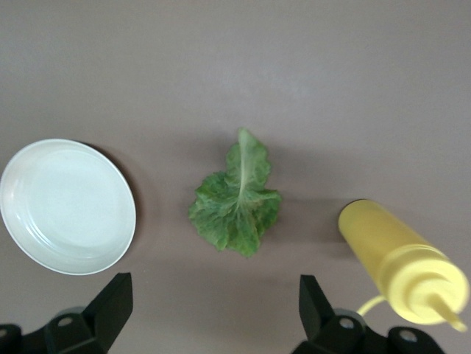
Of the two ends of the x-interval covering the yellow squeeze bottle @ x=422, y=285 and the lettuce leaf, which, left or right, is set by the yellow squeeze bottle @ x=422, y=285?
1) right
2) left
1
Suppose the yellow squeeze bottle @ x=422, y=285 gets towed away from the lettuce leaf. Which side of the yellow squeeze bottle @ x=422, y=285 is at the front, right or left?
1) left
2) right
2
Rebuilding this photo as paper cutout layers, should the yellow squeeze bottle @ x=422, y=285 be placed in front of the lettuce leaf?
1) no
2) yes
2
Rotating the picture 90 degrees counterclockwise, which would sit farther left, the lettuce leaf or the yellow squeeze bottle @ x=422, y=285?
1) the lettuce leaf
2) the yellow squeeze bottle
1
